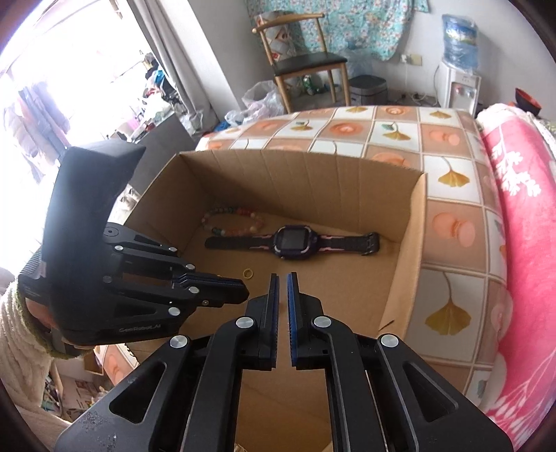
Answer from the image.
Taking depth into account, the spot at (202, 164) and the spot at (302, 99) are 153.5 centimetres apart.
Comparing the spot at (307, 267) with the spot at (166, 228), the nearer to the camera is the spot at (307, 267).
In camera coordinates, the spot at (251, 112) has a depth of 130.5 centimetres.
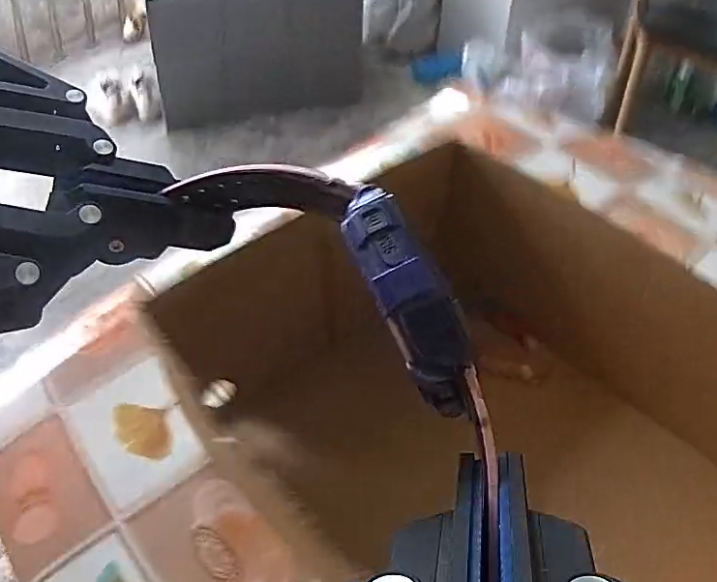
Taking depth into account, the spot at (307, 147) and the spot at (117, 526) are 122.9 centimetres apart.
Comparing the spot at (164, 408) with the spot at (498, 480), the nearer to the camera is the spot at (498, 480).
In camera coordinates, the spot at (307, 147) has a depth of 145.4 centimetres.
